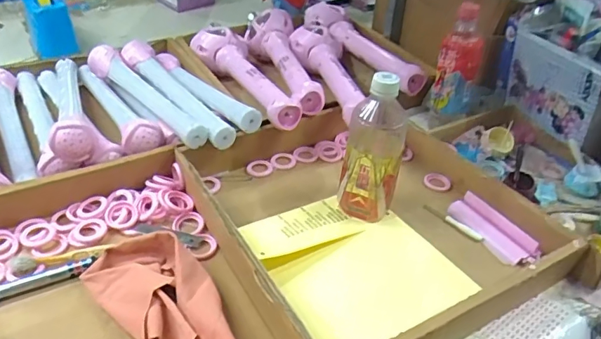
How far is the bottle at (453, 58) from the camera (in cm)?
76.8
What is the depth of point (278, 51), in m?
0.806
